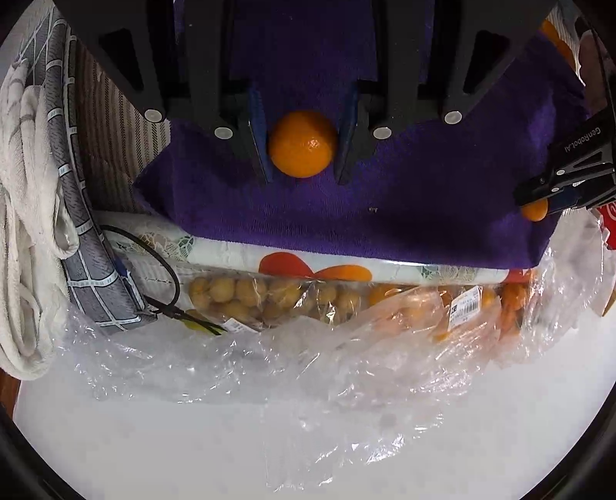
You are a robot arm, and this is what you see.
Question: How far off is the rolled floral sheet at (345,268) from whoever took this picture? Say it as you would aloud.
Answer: Sixteen centimetres

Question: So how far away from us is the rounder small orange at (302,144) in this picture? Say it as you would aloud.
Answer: Nine centimetres

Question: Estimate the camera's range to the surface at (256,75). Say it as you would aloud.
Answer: Eleven centimetres

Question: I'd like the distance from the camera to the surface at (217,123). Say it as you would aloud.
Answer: Seven centimetres

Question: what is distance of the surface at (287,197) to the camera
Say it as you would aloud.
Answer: Fifteen centimetres

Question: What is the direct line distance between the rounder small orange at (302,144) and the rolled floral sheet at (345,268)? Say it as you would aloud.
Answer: Ten centimetres

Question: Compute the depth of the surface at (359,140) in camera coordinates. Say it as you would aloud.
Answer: Eight centimetres

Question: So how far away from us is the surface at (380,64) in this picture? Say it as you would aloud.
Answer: Five centimetres

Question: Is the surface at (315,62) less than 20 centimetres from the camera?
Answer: Yes

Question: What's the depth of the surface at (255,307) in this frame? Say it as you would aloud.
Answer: Nineteen centimetres

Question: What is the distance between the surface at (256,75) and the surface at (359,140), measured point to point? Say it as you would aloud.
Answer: Eight centimetres

